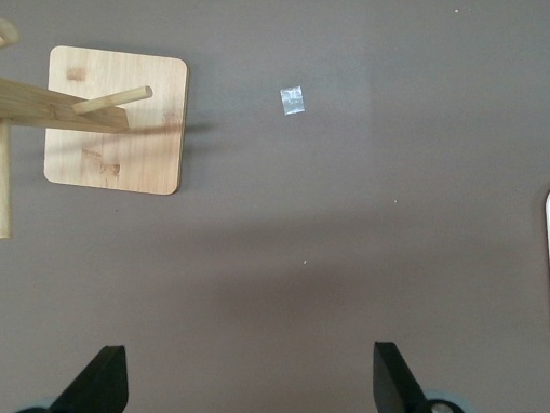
What's the distance from my viewpoint to the surface at <165, 269>? [centimetres]
Answer:
52.6
What's the distance from my viewpoint to the surface at <469, 265>? [centimetres]
Answer:
51.8
What's the distance from my viewpoint to the surface at <506, 362>? [centimetres]
Answer:
53.3
What's the distance from my viewpoint to the surface at <433, 173>? [centimetres]
Answer:
50.5
What's the distance from my viewpoint to the surface at <351, 1>? [centimetres]
Answer:
48.2
What's the distance from my viewpoint to the surface at <157, 187>? [centimetres]
Answer:
50.8
